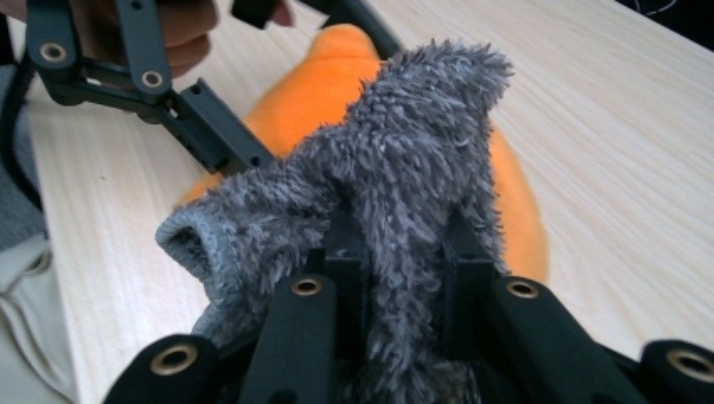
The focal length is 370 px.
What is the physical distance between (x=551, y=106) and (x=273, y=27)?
0.257 meters

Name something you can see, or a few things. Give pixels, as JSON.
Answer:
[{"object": "orange plush", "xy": [519, 219]}]

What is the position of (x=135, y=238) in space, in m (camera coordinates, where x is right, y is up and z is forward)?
(-0.122, -0.020, 0.201)

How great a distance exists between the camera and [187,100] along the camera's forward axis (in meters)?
0.119

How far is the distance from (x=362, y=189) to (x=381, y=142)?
0.037 ft

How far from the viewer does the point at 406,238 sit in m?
0.077

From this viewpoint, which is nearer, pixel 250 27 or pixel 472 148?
pixel 472 148

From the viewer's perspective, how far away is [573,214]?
0.239 meters

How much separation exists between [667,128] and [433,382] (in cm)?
34.8

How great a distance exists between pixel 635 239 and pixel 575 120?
0.113m

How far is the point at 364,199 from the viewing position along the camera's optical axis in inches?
3.24

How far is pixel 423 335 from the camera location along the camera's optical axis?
75mm

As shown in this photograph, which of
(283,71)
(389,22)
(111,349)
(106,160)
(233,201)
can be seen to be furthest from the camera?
(389,22)

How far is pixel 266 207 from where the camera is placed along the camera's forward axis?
9.2 centimetres

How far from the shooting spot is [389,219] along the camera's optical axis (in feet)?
0.257

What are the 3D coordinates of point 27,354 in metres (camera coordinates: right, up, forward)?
(-0.214, -0.100, 0.238)

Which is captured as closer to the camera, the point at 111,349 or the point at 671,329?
the point at 111,349

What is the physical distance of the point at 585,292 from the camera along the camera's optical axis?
8.11 inches
